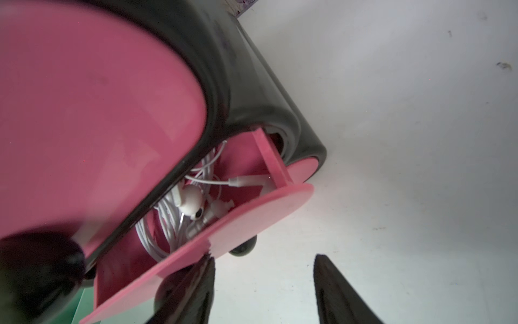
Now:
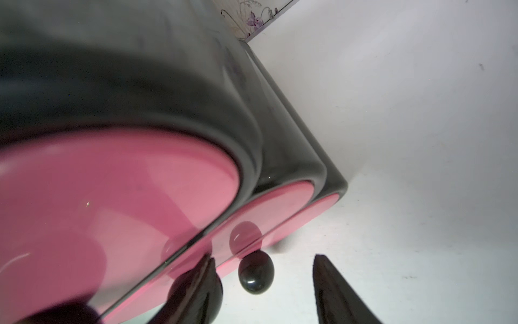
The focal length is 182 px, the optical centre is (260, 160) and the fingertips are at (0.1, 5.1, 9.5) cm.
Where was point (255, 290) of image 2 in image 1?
[238, 252]
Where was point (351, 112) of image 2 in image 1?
[332, 83]
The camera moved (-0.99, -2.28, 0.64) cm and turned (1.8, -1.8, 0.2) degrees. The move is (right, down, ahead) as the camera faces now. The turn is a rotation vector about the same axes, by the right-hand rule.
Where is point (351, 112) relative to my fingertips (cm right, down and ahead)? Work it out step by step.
In image 1: (332, 83)
Lens distortion: small, but non-square pixels can throw off triangulation
Estimated depth ~ 16.9 cm
Right of the camera ~ 8.5 cm
Down from the camera ~ -4.2 cm
Offset = (right, down, depth) - fingertips = (8.5, -4.2, 16.9) - (0.1, 5.1, 9.5) = (8.4, -9.3, 7.4) cm
Between the fingers? no
